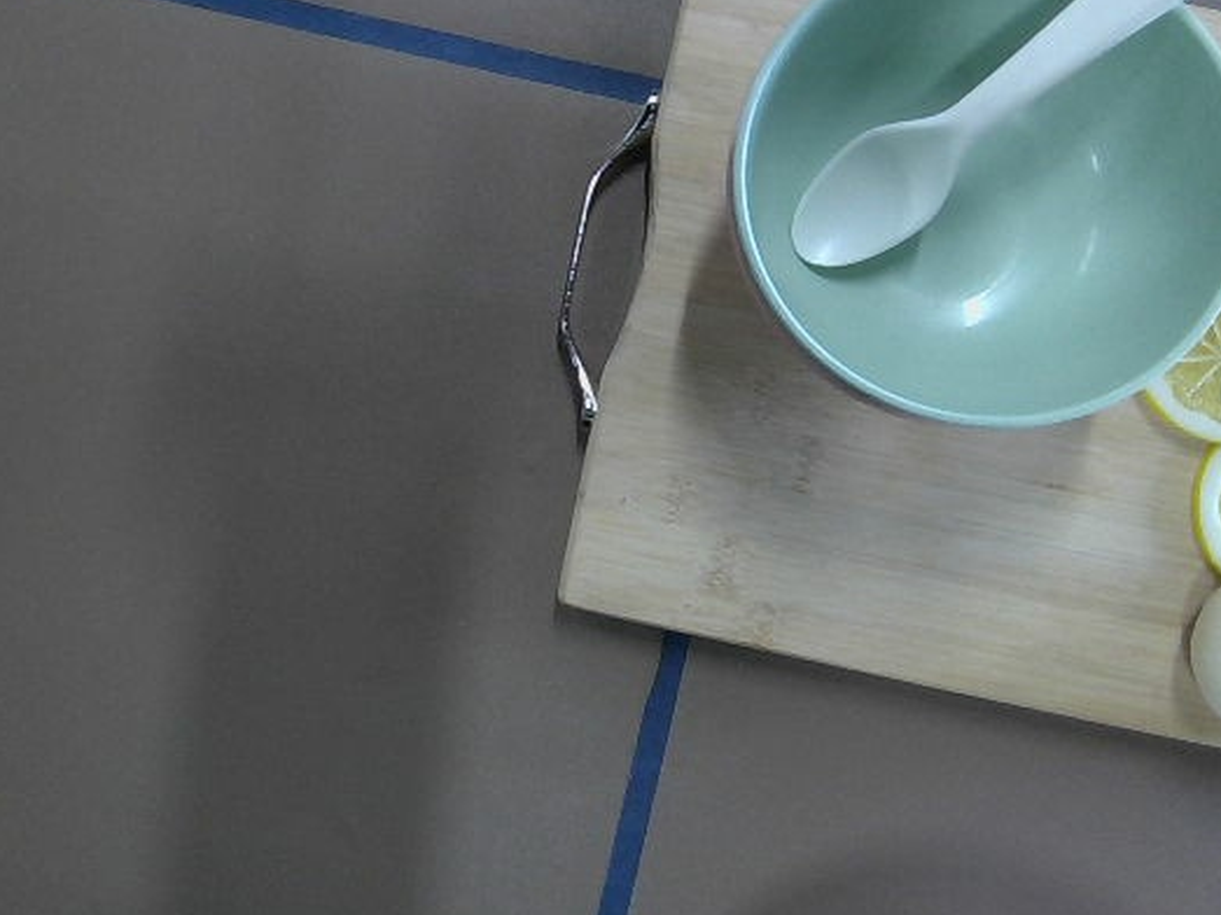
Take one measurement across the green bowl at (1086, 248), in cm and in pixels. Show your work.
True size ≈ 13.5 cm
Edge pixels: (784, 33), (1205, 327)
Size in pixels = √((1205 - 784)² + (327 - 33)²) = 513 px
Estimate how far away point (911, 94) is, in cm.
33.6
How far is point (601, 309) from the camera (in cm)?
37.2
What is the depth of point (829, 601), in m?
0.357
